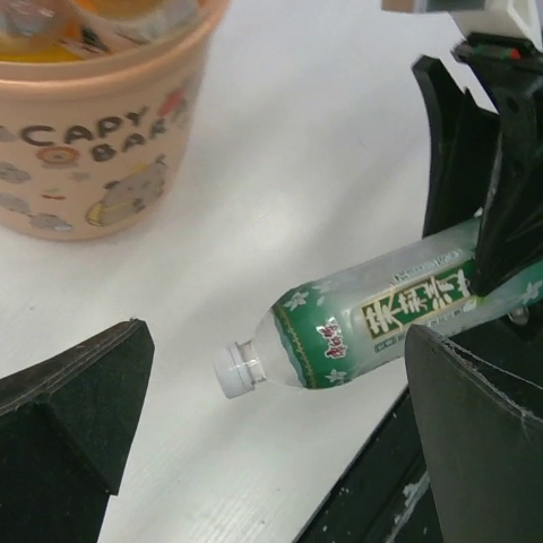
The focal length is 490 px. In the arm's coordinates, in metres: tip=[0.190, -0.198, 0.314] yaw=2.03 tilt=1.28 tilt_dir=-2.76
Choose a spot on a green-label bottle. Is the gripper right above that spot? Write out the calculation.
Green-label bottle: at (329, 333)
Spot straight below the gripper: (191, 422)
Error right in the picture ≈ 0.055 m
Error up in the picture ≈ 0.032 m
Picture right, in the arm's axes = (cos(yaw), sin(yaw)) = (cos(2.03), sin(2.03)) = (-0.443, 0.896)
Picture up, in the arm's axes = (-sin(yaw), cos(yaw)) = (-0.896, -0.443)
Move = error right × picture right + error up × picture up = 0.055 × (-0.443, 0.896) + 0.032 × (-0.896, -0.443) = (-0.053, 0.035) m
New position = tip + move = (0.190, -0.198) + (-0.053, 0.035) = (0.137, -0.163) m
Length of the move = √((-0.053)² + 0.035²) = 0.064 m
Lined up (within 0.02 m)? 0.064 ≥ 0.02, so no
